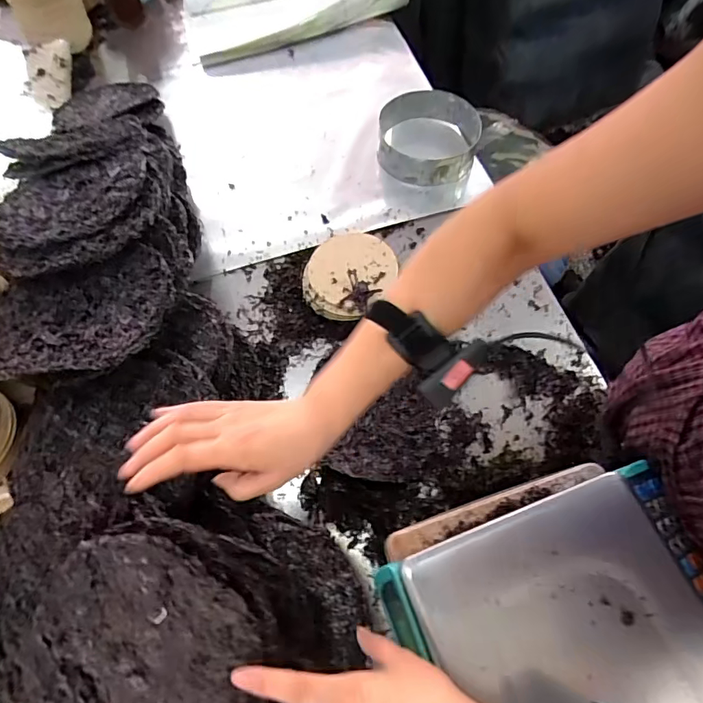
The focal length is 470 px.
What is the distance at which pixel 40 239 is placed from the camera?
20.69 inches

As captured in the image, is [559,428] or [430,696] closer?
[430,696]

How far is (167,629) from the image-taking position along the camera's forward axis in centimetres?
35.4

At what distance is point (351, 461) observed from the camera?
2.030ft

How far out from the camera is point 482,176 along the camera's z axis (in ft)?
2.836

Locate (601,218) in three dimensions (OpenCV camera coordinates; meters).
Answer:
(0.169, -0.090, 0.320)

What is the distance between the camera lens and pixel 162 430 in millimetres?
367

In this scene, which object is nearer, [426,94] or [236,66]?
[426,94]

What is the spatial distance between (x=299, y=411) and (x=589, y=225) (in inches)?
10.04

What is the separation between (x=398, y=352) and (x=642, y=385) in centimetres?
30.4

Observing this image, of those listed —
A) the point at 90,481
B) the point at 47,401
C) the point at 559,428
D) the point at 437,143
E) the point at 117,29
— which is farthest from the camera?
the point at 117,29

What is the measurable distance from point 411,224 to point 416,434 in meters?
0.368

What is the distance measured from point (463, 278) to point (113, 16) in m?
1.213

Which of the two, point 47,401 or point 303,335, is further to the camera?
point 303,335

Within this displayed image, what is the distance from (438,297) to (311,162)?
628 mm

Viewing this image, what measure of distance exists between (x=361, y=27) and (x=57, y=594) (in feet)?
3.868

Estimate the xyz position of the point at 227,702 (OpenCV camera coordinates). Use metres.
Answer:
(-0.090, 0.254, 0.341)

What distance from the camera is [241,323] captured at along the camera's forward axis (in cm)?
73.9

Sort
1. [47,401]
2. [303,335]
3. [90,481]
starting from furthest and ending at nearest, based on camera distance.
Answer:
[303,335] > [47,401] > [90,481]

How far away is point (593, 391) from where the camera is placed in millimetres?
666

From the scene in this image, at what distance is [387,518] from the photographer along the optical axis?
59.9 centimetres

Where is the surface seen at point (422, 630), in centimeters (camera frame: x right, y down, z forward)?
(6.1, 24.1, 40.8)

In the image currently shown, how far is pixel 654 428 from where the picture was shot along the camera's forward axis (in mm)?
481
